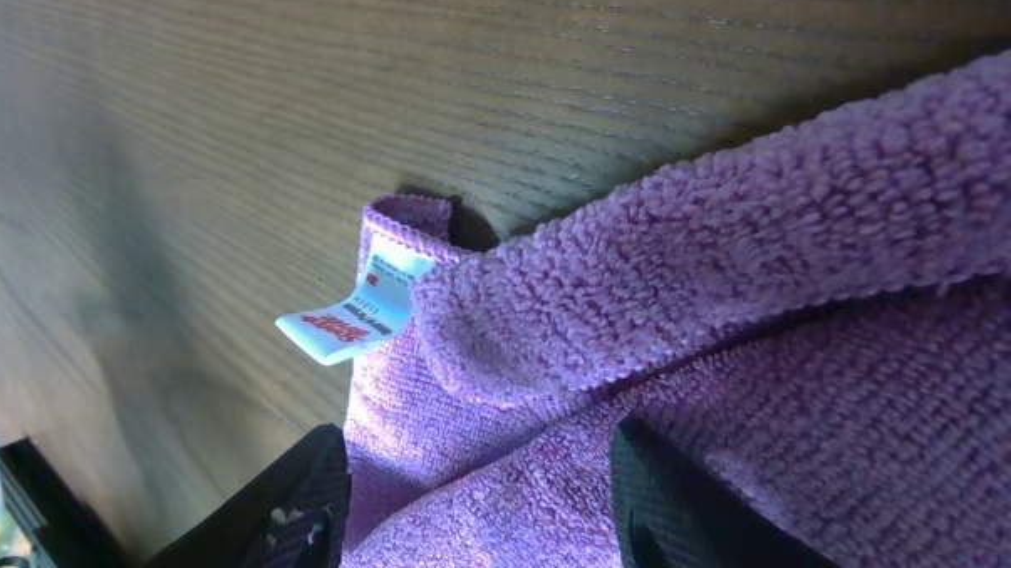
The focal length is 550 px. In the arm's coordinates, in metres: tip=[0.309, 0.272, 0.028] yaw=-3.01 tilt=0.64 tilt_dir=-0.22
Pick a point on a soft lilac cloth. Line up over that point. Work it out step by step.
Soft lilac cloth: pixel (663, 314)
Spot straight below the gripper: (538, 407)
Error right in the picture: about 0.026 m
Error up in the picture: about 0.027 m
Picture right, in the arm's axes = (cos(yaw), sin(yaw)) = (cos(-3.01), sin(-3.01)) = (-0.991, -0.131)
Picture up, in the arm's axes = (-sin(yaw), cos(yaw)) = (0.131, -0.991)
Move = error right * picture right + error up * picture up = 0.026 * (-0.991, -0.131) + 0.027 * (0.131, -0.991) = (-0.022, -0.030) m
Target = tip + move = (0.309, 0.272) + (-0.022, -0.030) = (0.287, 0.242) m
Distance to move = sqrt((-0.022)^2 + (-0.030)^2) = 0.037 m
Lined up to begin with (within 0.02 m)? 0.037 >= 0.02, so no
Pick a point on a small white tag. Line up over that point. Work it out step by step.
Small white tag: pixel (342, 330)
Spot straight below the gripper: (538, 407)
Error right in the picture: about -0.046 m
Error up in the picture: about 0.011 m
Picture right, in the arm's axes = (cos(yaw), sin(yaw)) = (cos(-3.01), sin(-3.01)) = (-0.991, -0.131)
Picture up, in the arm's axes = (-sin(yaw), cos(yaw)) = (0.131, -0.991)
Move = error right * picture right + error up * picture up = -0.046 * (-0.991, -0.131) + 0.011 * (0.131, -0.991) = (0.047, -0.005) m
Target = tip + move = (0.309, 0.272) + (0.047, -0.005) = (0.356, 0.267) m
Distance to move = sqrt(0.047^2 + (-0.005)^2) = 0.047 m
Lined up to begin with (within 0.02 m)? 0.047 >= 0.02, so no
